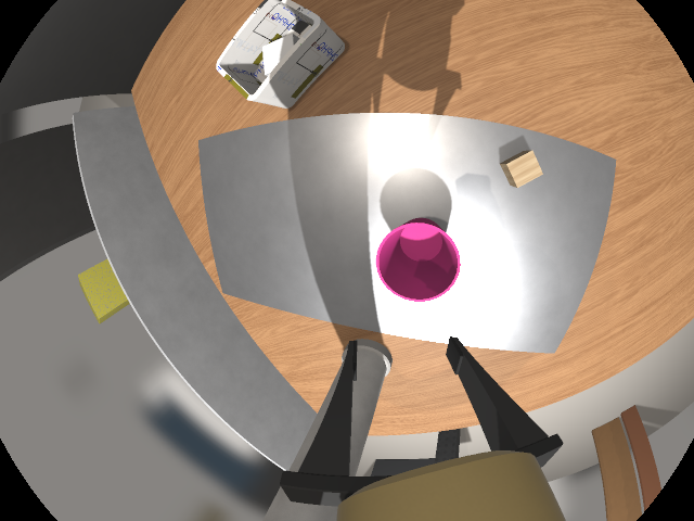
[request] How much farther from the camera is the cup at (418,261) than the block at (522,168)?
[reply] ~10.9 centimeters
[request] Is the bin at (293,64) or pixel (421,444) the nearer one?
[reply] the bin at (293,64)
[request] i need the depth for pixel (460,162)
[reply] ~24.7 centimeters
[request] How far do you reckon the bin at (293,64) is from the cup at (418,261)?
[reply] ~28.7 centimeters
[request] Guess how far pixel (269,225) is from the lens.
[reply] ~37.0 centimeters
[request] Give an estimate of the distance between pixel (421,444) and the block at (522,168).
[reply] ~237.3 centimeters
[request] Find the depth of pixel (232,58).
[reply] ~21.5 centimeters
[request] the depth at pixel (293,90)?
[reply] ~25.0 centimeters
